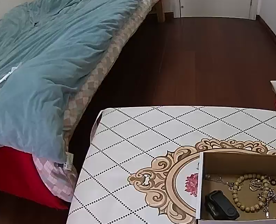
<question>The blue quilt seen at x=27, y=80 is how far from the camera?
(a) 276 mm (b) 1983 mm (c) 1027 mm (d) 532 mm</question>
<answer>d</answer>
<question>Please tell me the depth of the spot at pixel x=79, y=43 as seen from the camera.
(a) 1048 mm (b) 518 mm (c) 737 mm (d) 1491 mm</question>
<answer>c</answer>
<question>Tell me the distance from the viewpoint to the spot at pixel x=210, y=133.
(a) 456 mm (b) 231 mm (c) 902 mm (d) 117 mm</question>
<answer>a</answer>
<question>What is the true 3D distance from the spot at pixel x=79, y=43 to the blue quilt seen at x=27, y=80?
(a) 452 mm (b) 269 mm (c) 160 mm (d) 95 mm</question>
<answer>b</answer>
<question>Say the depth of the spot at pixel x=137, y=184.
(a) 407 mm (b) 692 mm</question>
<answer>a</answer>
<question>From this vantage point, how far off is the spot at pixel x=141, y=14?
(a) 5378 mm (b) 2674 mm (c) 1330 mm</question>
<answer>c</answer>
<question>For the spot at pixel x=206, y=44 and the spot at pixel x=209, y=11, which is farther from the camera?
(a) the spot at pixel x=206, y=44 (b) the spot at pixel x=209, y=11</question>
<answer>b</answer>
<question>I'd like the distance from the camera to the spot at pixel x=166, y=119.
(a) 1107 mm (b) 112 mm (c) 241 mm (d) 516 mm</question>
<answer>d</answer>
